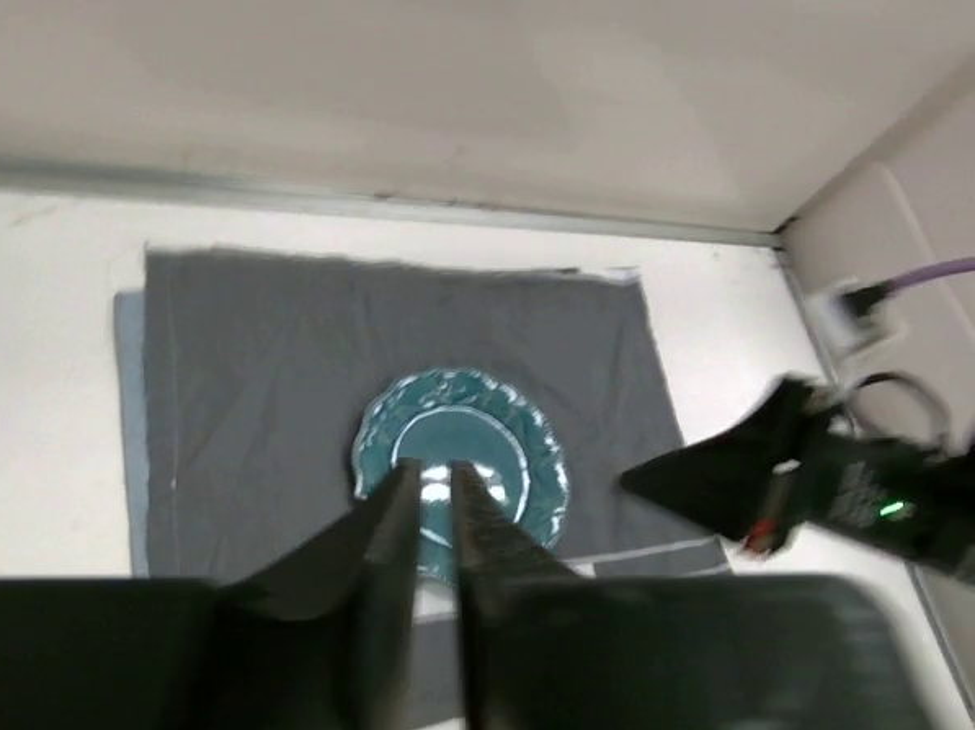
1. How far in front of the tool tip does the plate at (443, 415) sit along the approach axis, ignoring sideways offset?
28.4 centimeters
